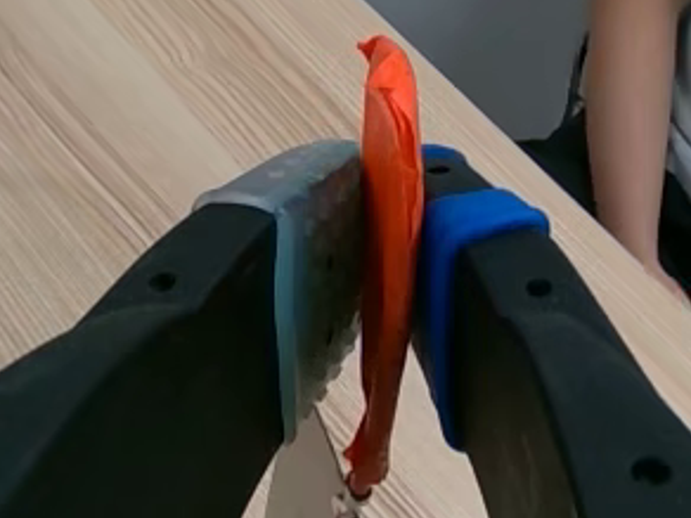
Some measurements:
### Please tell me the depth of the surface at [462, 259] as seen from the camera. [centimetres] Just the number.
10.0

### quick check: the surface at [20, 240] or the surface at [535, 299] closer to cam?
surface at [535, 299]

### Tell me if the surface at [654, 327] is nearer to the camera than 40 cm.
No.

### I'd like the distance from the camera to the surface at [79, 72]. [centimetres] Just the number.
53.5

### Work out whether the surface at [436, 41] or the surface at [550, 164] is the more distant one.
surface at [436, 41]

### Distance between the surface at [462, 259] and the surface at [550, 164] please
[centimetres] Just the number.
73.0

